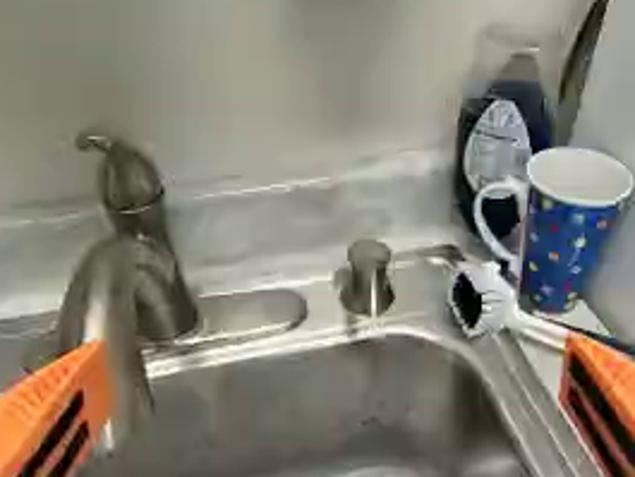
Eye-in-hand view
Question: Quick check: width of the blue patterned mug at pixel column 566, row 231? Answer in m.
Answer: I'd put it at 0.135 m.

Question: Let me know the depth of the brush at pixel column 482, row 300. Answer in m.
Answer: About 0.509 m from the camera.

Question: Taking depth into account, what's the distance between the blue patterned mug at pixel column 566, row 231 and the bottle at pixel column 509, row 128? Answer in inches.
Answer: My estimate is 4.2 in.

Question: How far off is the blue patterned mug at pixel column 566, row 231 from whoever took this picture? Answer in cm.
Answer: Roughly 48.6 cm.

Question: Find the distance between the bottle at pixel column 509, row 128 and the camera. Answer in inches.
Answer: Estimated at 20.6 in.

